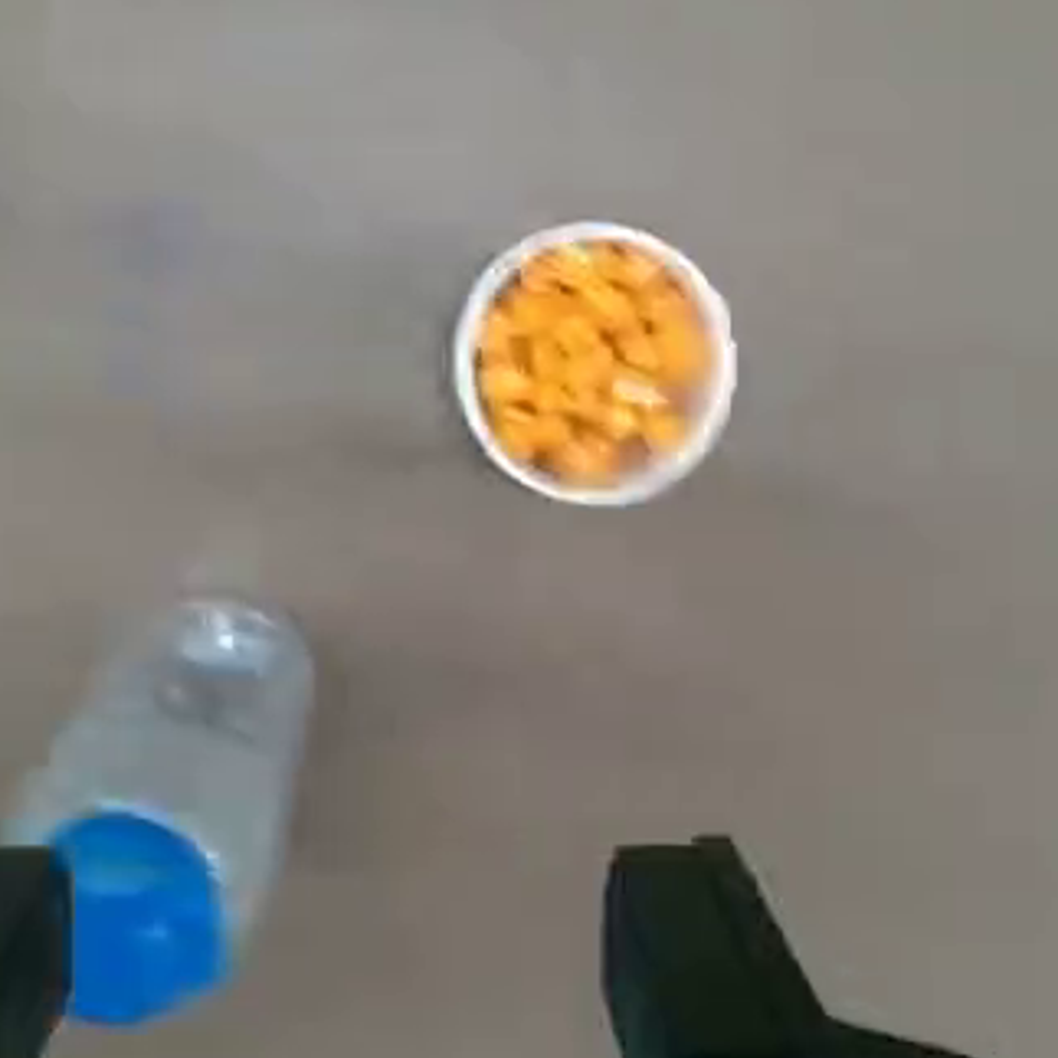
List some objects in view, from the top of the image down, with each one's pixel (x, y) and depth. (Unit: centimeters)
- white bowl of orange food: [594, 365], 54.0 cm
- clear plastic container: [165, 800], 39.7 cm

